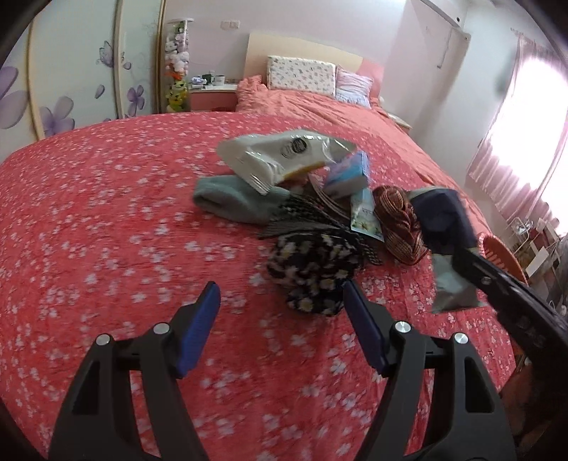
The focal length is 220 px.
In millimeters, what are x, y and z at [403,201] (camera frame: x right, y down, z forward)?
(132, -33, 212)

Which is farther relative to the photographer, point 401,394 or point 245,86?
point 245,86

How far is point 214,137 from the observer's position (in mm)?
313

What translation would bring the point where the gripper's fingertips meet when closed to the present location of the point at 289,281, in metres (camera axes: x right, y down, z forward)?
(0.004, -0.004, 0.003)

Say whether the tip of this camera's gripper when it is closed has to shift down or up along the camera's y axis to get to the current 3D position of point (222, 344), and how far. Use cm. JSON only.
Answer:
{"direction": "down", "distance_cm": 4.2}

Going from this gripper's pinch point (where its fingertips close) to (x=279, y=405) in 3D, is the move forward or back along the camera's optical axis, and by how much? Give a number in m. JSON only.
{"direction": "back", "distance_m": 0.022}

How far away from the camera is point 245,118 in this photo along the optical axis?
38.6cm

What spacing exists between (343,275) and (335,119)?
1.453 meters

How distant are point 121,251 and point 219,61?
7.347ft

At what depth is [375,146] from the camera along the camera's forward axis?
423mm

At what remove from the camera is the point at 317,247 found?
0.126m

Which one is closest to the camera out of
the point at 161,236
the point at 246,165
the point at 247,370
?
the point at 247,370

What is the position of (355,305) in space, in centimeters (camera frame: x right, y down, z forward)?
(3.4, 3.5, 9.7)

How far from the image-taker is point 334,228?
0.131m

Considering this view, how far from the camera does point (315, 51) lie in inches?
62.19

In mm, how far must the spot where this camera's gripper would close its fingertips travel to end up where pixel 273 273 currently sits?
12

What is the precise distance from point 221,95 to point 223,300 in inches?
75.79

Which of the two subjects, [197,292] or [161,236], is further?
[161,236]

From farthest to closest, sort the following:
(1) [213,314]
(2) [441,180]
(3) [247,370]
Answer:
(2) [441,180] > (3) [247,370] > (1) [213,314]

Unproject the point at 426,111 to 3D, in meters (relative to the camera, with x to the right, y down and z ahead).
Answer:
(2.034, -1.713, 2.262)

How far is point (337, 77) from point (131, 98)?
1881 mm

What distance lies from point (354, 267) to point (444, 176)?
152.9cm

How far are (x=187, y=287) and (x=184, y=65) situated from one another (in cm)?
218.0

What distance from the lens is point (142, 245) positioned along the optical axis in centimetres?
16.5

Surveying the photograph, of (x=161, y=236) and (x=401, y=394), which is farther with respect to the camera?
(x=161, y=236)

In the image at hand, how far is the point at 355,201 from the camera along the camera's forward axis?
22.7 cm

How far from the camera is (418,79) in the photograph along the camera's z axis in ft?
6.211
